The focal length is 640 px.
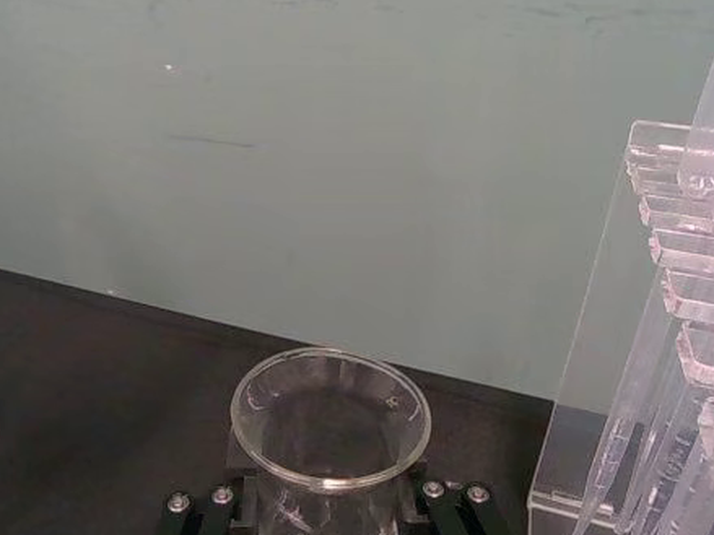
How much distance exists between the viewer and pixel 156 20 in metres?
0.705

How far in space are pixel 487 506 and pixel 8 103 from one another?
89.0 centimetres

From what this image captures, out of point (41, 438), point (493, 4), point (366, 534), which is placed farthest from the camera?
point (493, 4)

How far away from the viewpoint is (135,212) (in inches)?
33.91

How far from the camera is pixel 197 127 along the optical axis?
765 millimetres

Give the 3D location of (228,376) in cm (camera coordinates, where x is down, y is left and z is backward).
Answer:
(6.4, 7.6, -37.5)

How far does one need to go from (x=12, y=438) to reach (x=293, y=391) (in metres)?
0.236

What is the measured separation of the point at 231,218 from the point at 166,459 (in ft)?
1.744

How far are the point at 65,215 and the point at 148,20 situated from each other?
34.1cm

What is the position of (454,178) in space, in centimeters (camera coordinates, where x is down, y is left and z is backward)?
(-9.9, -10.6, -71.5)

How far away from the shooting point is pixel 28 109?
2.678ft

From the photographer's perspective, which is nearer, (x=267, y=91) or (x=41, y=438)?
(x=41, y=438)

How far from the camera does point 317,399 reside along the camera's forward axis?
0.163 meters

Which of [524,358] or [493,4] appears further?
[524,358]

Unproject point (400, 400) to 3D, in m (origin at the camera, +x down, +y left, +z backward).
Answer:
(0.032, -0.010, -0.157)

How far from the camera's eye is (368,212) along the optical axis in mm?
768

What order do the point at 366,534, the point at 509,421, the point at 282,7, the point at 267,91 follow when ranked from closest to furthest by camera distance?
the point at 366,534 → the point at 509,421 → the point at 282,7 → the point at 267,91

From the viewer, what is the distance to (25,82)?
2.606 ft

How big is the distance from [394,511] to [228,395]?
232mm

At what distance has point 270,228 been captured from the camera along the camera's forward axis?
0.816 m

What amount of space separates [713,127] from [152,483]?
0.897 ft

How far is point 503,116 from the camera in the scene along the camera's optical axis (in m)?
0.663
